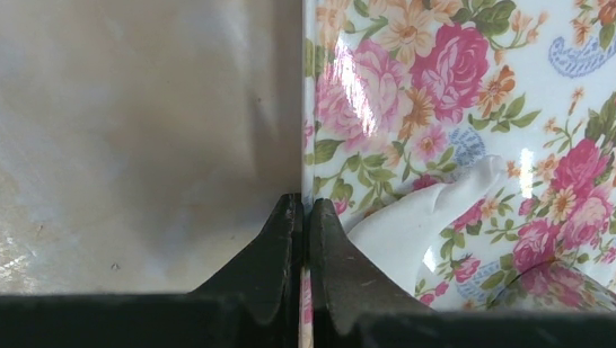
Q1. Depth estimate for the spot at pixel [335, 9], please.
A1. 4.8 in.

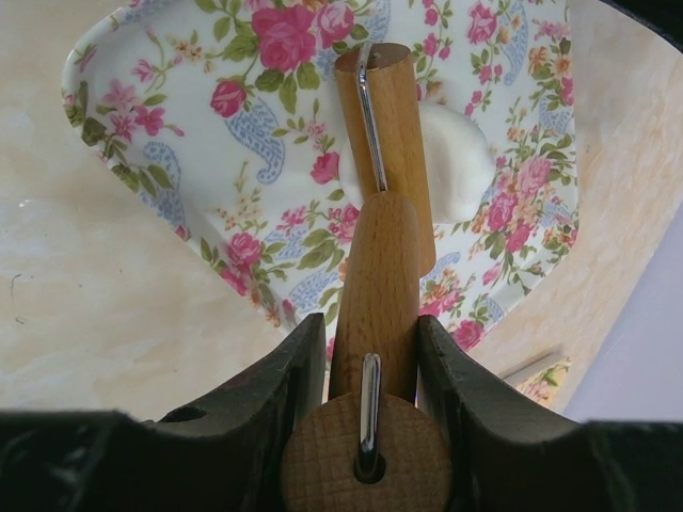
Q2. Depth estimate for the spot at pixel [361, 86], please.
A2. 6.5 in.

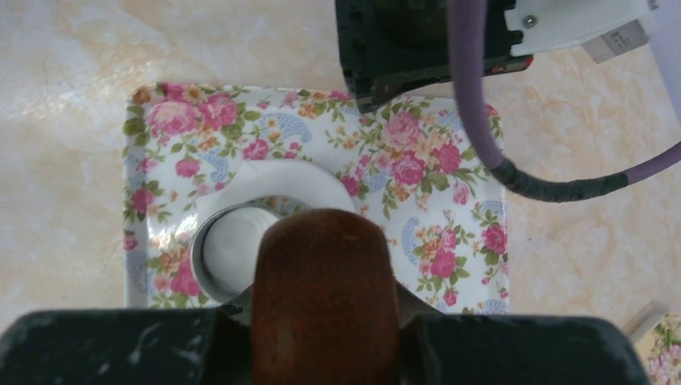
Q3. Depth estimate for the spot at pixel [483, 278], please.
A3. 12.0 in.

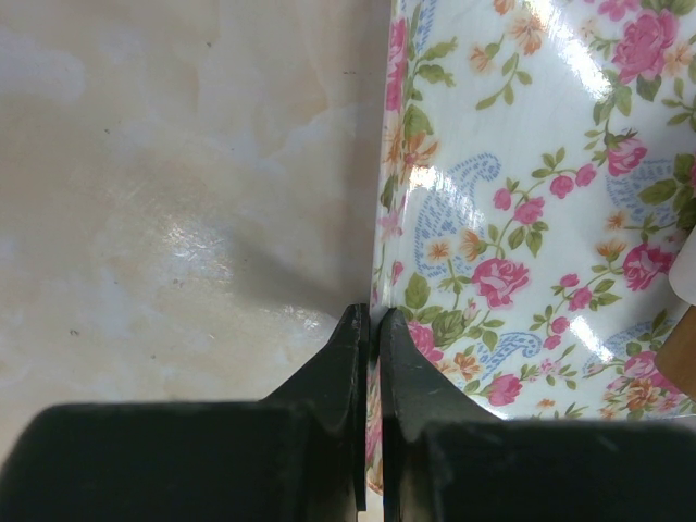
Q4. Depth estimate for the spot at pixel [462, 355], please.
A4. 6.4 in.

